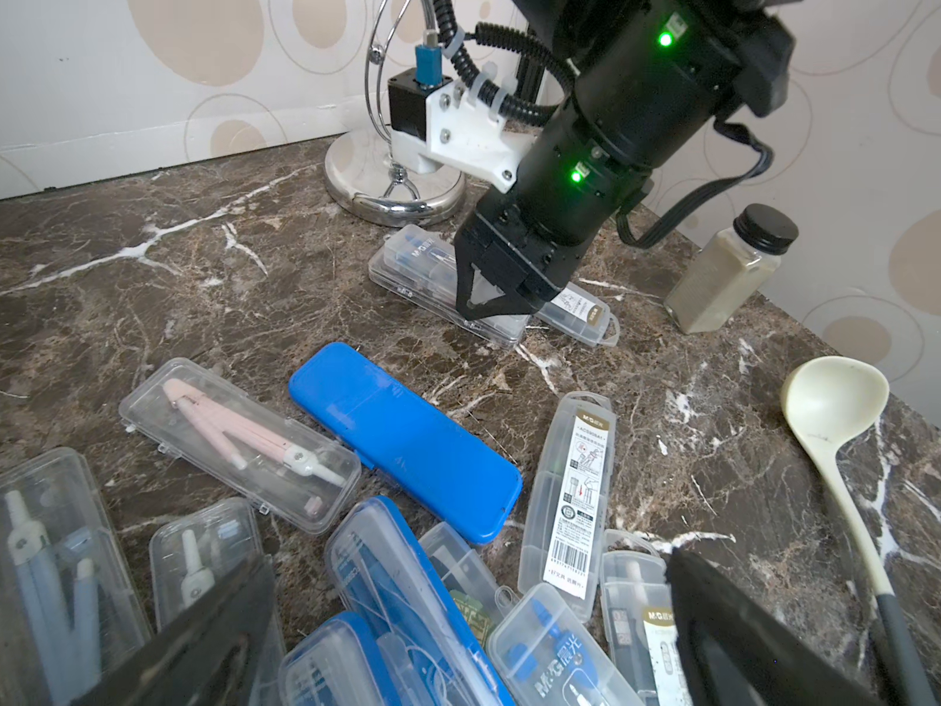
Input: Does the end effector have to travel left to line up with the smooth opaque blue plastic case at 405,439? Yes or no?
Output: Yes
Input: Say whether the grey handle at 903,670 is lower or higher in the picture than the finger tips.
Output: Lower
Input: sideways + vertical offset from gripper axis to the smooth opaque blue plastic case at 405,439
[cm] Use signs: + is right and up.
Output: (-3.9, -6.7)
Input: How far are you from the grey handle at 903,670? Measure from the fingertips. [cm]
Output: 30.7
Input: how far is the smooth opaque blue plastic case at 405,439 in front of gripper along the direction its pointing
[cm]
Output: 13.2
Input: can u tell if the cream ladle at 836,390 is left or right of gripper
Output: right
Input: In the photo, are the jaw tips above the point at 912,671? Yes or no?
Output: Yes
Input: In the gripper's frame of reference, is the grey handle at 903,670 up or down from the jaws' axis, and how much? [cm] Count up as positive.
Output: -16.7
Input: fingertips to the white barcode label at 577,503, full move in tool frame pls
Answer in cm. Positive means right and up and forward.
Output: (6.6, -9.6, 11.2)
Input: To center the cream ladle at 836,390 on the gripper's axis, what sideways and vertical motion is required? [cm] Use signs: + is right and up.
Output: (29.3, -7.9)
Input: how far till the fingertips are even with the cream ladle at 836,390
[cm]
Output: 20.5
